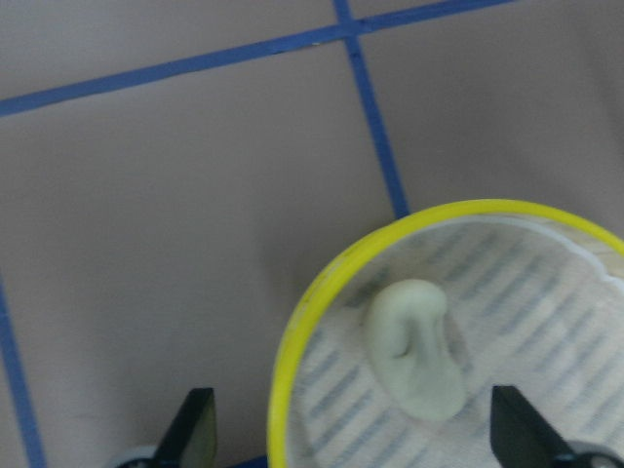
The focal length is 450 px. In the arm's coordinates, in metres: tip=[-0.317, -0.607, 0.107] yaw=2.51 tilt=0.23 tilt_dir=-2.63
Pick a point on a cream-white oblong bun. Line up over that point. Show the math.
Cream-white oblong bun: at (412, 365)
Going straight down, the gripper lands at: (321, 354)
Gap right in the image ≈ 0.049 m
Gap up in the image ≈ -0.005 m
Image right, in the arm's axes = (cos(yaw), sin(yaw)) = (cos(2.51), sin(2.51)) = (-0.807, 0.590)
Image up, in the arm's axes = (-sin(yaw), cos(yaw)) = (-0.590, -0.807)
Move = gap right * image right + gap up * image up = 0.049 * (-0.807, 0.590) + (-0.005) * (-0.590, -0.807) = (-0.037, 0.033) m
Target = tip + move = (-0.317, -0.607) + (-0.037, 0.033) = (-0.354, -0.574) m
Distance to move = sqrt((-0.037)^2 + 0.033^2) = 0.050 m
Lined up already (within 0.02 m)? 0.050 >= 0.02, so no
